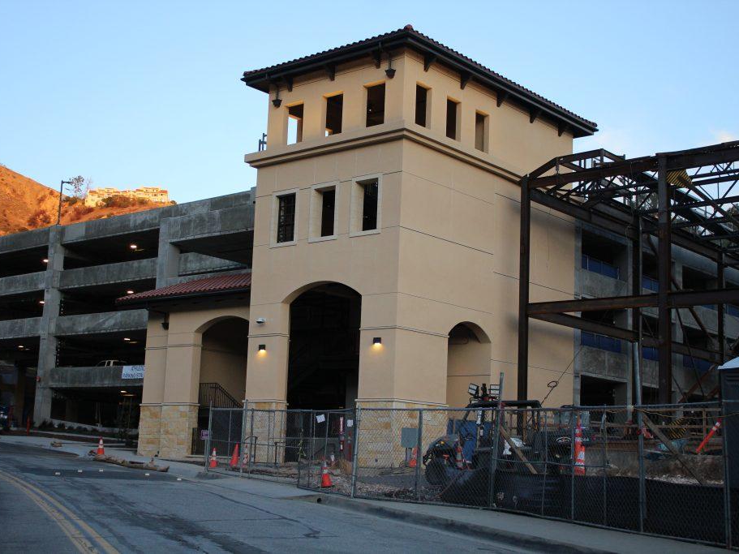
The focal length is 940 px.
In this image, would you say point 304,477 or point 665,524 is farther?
point 304,477

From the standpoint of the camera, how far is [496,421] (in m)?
18.3

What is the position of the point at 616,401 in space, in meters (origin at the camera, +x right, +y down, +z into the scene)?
(10.54, 5.29, 40.18)

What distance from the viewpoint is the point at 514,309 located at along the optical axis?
111 ft

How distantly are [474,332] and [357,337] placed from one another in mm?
5511

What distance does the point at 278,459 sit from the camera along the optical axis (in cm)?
3064

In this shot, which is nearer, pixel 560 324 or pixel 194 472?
pixel 194 472

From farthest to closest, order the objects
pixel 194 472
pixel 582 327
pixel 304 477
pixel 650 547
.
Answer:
pixel 582 327
pixel 194 472
pixel 304 477
pixel 650 547

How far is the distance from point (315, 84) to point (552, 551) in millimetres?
22487

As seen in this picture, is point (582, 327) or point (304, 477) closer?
point (304, 477)

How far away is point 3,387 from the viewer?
67.9 metres

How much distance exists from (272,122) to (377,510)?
62.0 ft

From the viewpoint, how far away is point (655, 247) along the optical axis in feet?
136

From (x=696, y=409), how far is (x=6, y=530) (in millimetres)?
10386

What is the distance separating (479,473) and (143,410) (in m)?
23.2

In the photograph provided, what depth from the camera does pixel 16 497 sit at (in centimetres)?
1760

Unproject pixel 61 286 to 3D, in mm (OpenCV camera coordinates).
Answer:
(-18569, 586, 56647)

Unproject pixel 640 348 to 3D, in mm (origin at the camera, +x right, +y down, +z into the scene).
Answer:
(10451, 2753, 36403)

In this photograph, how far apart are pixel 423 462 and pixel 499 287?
39.1 ft

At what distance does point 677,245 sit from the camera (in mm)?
40982

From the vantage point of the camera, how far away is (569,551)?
46.3 ft

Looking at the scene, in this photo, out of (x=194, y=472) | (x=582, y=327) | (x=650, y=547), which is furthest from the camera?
(x=582, y=327)

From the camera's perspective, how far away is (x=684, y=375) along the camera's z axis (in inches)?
1694
